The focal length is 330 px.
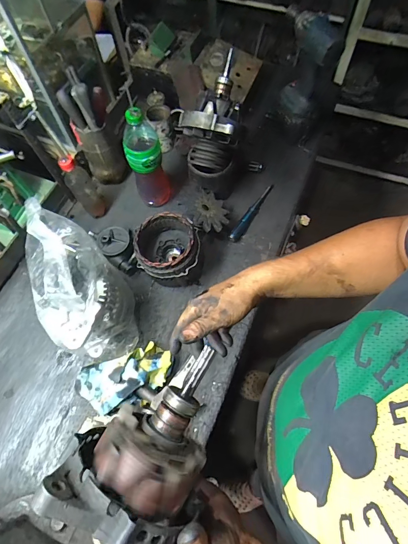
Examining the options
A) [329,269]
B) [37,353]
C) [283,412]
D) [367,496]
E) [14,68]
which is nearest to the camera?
[367,496]

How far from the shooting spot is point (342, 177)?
1.792 metres

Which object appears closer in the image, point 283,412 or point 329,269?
point 283,412

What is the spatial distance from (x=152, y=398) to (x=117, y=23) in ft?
3.312

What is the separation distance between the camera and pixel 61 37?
0.852 m

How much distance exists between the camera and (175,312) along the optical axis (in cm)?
76.0

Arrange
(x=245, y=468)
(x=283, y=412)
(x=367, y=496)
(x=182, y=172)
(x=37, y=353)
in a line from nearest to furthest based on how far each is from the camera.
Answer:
1. (x=367, y=496)
2. (x=283, y=412)
3. (x=37, y=353)
4. (x=182, y=172)
5. (x=245, y=468)

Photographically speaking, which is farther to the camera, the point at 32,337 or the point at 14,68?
the point at 32,337

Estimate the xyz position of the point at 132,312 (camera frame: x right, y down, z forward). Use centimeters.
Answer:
(-15.8, 8.9, 71.8)

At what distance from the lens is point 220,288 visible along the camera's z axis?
0.456m

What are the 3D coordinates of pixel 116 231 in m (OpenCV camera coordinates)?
(-0.206, -0.097, 0.775)

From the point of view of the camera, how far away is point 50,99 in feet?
2.638

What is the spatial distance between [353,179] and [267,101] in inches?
41.45

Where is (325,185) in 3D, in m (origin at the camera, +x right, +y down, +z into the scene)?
(0.682, -0.482, 1.833)

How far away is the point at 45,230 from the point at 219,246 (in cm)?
41.0

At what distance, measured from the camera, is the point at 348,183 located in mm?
1805

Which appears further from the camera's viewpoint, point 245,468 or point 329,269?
point 245,468

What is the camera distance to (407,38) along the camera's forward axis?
1.096 metres

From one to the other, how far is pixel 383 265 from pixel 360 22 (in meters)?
1.319

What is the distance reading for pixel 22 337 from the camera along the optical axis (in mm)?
744

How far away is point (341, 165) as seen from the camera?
1.753 metres

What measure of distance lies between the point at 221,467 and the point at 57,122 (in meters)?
1.330

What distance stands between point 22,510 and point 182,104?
102.1 cm
